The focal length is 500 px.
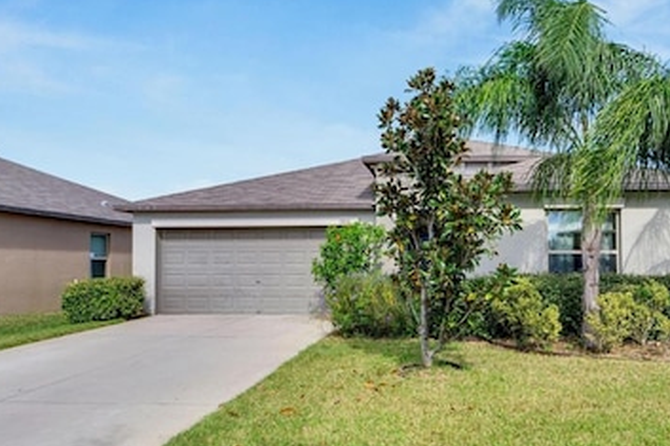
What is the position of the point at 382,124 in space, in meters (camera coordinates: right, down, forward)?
(0.65, -1.23, 6.33)

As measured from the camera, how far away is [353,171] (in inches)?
593

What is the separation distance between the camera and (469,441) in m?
3.90

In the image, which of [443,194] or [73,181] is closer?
[443,194]

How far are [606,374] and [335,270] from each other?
585 cm

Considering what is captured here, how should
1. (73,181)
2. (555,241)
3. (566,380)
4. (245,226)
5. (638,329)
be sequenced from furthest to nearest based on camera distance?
(73,181)
(245,226)
(555,241)
(638,329)
(566,380)

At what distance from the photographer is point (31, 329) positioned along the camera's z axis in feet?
39.5

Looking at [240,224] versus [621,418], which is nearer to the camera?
[621,418]

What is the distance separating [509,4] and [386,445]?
682 centimetres

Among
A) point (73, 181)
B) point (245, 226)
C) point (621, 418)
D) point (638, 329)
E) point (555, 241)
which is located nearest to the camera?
point (621, 418)

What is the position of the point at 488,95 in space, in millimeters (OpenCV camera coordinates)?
(2377, -1936, 7395)

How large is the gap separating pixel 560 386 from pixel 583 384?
31 centimetres

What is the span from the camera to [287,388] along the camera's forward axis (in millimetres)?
5973

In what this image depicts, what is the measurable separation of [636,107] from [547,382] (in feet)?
12.3

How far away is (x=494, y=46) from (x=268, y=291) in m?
8.00

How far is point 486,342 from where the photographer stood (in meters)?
8.20

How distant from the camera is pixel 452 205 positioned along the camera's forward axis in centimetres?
587

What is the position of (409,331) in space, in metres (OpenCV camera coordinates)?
(1.42, 2.01, 9.09)

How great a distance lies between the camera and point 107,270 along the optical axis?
17174 millimetres

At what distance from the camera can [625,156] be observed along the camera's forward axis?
5.94 metres

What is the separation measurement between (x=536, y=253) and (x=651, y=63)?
501cm

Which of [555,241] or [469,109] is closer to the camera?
[469,109]

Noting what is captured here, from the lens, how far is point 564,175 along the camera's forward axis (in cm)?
754
